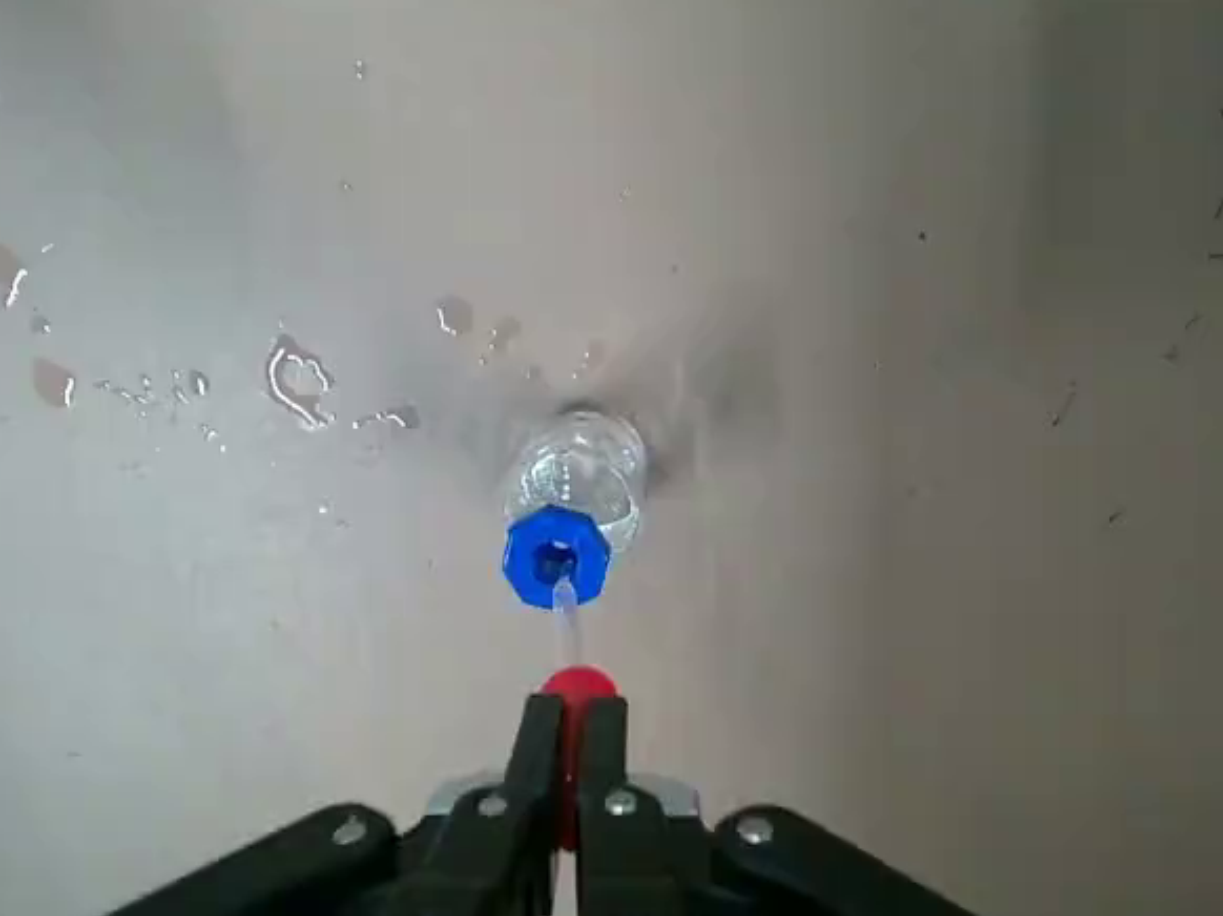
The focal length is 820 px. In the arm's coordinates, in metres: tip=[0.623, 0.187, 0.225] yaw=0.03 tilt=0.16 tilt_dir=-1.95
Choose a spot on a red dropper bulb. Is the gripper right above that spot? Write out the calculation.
Red dropper bulb: pixel (572, 683)
Spot straight below the gripper: (630, 483)
Offset right in the picture ≈ -0.002 m
Offset up in the picture ≈ 0.008 m (measured parallel to the ground, though from here the point appears below the landing spot)
Picture right, in the arm's axes = (cos(yaw), sin(yaw)) = (cos(0.03), sin(0.03)) = (1.000, 0.030)
Picture up, in the arm's axes = (-sin(yaw), cos(yaw)) = (-0.030, 1.000)
Move = offset right × picture right + offset up × picture up = -0.002 × (1.000, 0.030) + 0.008 × (-0.030, 1.000) = (-0.002, 0.008) m
New position = tip + move = (0.623, 0.187) + (-0.002, 0.008) = (0.621, 0.195) m
Distance to move = √((-0.002)² + 0.008²) = 0.008 m
Lined up (within 0.02 m)? 0.008 < 0.02, so yes
